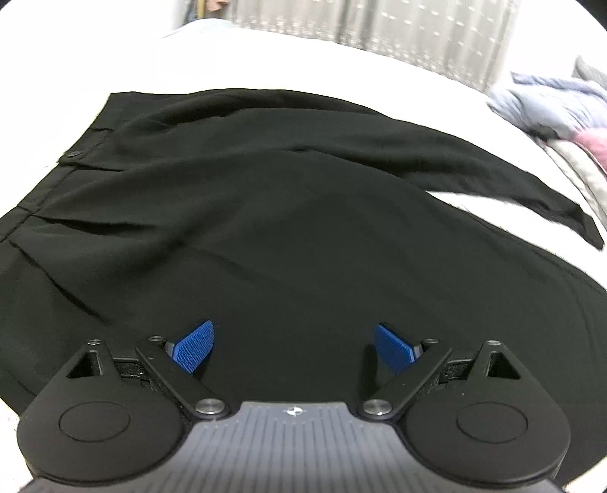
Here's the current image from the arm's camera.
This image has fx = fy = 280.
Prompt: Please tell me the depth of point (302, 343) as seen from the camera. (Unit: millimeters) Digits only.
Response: 132

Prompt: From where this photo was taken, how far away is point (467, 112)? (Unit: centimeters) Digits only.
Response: 56.1

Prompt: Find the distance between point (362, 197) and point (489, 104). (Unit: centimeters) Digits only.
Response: 107.9

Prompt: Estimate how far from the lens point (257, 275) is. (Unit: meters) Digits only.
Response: 0.151

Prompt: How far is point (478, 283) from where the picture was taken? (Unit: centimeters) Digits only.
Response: 17.5

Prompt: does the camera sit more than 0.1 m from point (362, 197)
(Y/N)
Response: Y.

